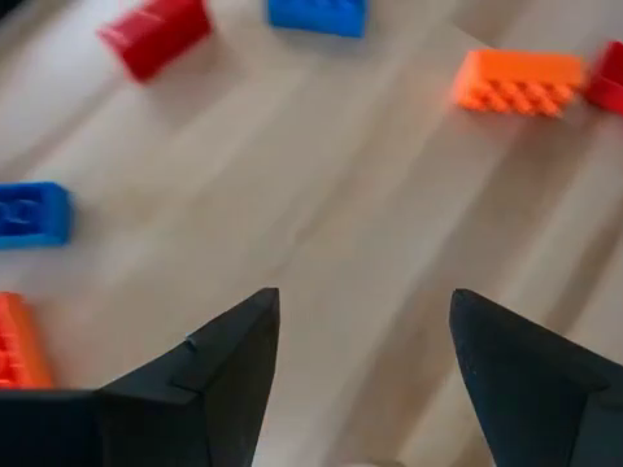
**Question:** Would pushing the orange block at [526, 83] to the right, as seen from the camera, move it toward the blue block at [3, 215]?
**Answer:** No.

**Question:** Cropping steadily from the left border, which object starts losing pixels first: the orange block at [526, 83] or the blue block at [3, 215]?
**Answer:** The blue block.

